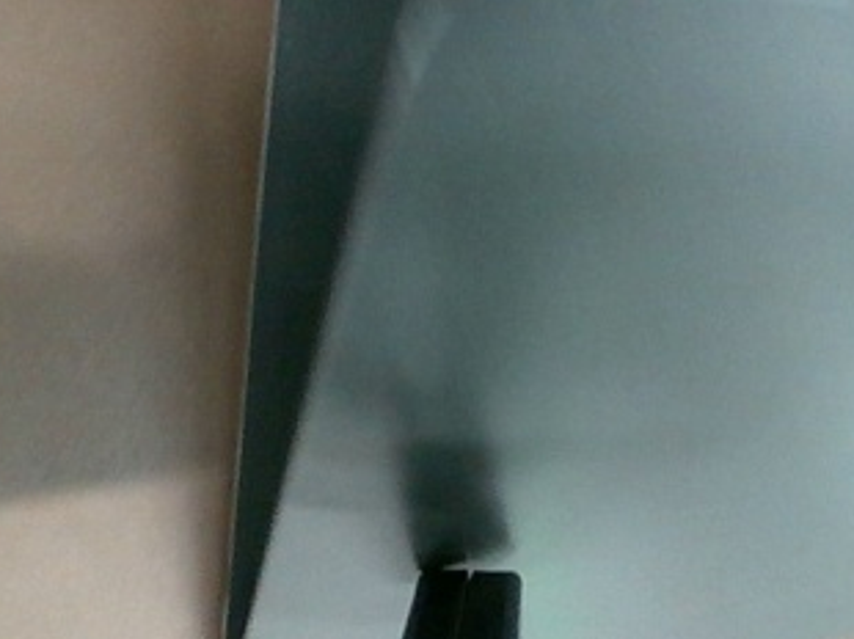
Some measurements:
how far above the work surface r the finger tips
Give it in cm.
The tips are 4.0 cm up.
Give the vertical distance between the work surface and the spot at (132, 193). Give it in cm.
It's 0.0 cm up.
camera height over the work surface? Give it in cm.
It's 13.1 cm up.
